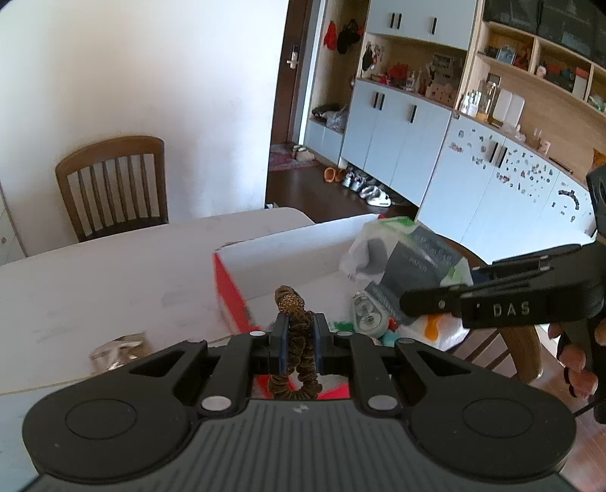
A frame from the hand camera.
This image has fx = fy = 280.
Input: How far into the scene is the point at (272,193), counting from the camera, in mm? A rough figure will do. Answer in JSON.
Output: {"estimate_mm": 2214}
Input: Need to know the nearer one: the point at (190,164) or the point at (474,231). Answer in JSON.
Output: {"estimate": "point at (190,164)"}
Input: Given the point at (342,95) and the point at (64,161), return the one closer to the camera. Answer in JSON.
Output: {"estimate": "point at (64,161)"}
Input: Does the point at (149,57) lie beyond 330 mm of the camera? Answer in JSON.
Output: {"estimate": true}
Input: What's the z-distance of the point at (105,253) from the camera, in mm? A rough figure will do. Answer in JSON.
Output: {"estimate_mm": 447}
